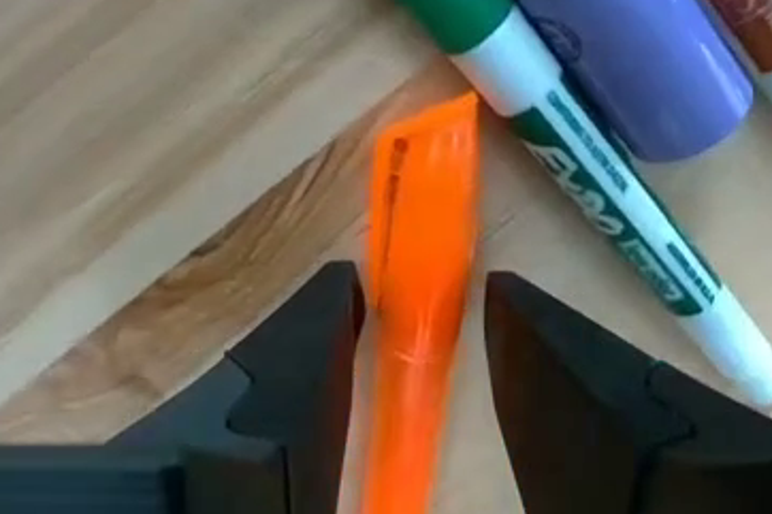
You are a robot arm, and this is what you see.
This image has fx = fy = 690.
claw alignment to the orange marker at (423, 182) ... left 3 mm, then up 28 mm
